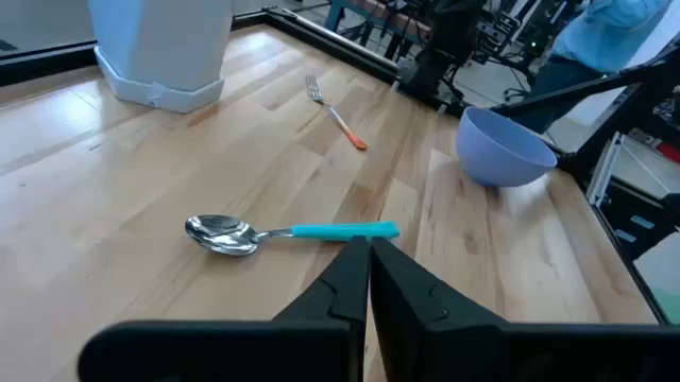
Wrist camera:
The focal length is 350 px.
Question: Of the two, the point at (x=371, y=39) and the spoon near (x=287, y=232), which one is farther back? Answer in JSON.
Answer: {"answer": "point at (x=371, y=39)"}

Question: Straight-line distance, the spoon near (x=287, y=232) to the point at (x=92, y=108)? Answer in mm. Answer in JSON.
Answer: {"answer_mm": 230}

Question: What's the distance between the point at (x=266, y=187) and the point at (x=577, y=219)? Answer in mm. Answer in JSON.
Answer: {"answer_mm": 508}

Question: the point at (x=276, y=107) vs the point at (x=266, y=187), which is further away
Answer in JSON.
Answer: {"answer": "point at (x=276, y=107)"}

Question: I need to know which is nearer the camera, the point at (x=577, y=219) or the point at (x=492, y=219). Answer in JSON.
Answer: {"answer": "point at (x=492, y=219)"}

